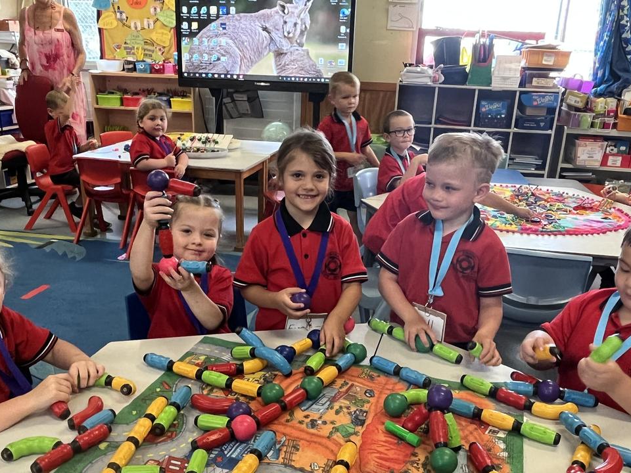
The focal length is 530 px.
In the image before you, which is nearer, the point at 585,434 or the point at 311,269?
the point at 585,434

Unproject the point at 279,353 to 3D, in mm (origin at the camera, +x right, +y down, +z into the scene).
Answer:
(-93, 298, 1363)

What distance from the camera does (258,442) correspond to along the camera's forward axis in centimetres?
105

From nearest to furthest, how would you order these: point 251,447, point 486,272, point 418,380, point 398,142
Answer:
point 251,447 → point 418,380 → point 486,272 → point 398,142

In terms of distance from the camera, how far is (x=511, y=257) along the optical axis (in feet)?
7.17

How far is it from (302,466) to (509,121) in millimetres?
4975

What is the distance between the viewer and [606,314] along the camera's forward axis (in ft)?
4.65

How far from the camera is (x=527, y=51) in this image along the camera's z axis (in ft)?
16.7

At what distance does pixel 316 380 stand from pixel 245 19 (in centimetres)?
469

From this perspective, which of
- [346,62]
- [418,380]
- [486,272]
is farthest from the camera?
[346,62]

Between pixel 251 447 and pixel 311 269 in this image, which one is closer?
pixel 251 447

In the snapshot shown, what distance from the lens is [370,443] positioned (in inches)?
43.2

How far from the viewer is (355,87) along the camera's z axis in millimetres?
3701

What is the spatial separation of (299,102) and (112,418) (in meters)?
5.08

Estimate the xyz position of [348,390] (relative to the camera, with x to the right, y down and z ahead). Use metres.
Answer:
(0.08, 0.37, 1.27)

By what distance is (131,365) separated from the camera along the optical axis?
133 centimetres

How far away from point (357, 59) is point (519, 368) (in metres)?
3.87

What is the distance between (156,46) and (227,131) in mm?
1239

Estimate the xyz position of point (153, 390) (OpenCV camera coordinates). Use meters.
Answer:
(-0.38, 0.36, 1.24)

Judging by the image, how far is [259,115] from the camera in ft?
19.4

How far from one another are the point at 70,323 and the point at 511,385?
8.35ft

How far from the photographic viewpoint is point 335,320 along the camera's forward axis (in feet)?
4.95
